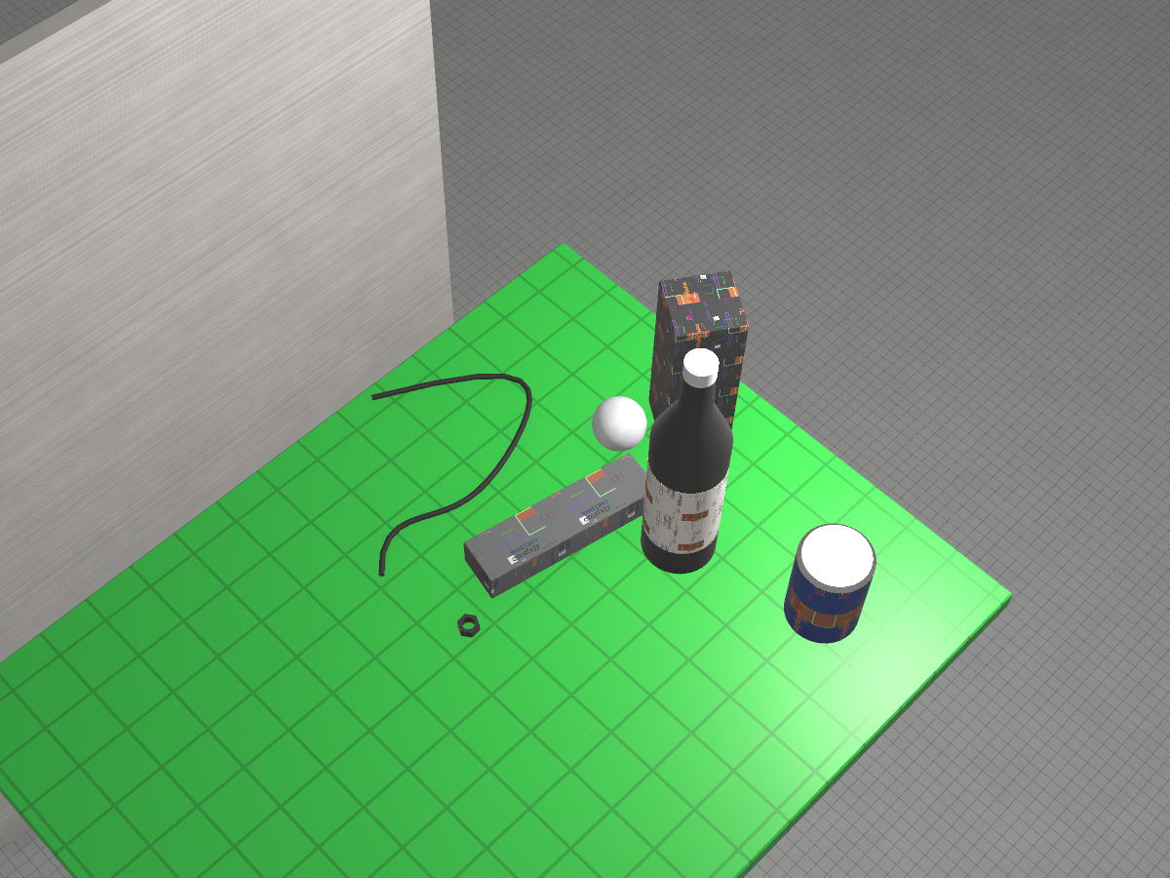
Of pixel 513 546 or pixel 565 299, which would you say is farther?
pixel 565 299

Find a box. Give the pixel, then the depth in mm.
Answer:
[557,526], 1637 mm

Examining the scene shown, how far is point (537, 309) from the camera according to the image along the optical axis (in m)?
1.833

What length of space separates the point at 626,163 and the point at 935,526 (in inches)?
34.83

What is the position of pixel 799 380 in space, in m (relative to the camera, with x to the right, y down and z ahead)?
(0.352, -0.095, 2.723)

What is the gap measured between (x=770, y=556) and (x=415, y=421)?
1.300 ft

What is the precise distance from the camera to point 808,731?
61.42 inches

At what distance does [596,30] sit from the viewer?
10.414 feet

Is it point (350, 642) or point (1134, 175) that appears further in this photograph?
point (1134, 175)

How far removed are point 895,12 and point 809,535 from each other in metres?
1.941

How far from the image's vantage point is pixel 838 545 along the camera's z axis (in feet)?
5.069

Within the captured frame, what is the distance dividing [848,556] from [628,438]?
0.902ft

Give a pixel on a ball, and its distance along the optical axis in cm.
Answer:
(619, 423), 168.8 cm

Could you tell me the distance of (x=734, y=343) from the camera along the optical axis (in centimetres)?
159.2

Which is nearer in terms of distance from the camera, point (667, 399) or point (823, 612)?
point (823, 612)

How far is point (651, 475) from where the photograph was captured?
1542 millimetres

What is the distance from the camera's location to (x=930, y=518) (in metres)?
2.581

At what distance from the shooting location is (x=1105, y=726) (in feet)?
7.846

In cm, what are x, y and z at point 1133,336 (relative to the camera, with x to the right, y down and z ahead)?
(91.8, -17.2, 278.8)
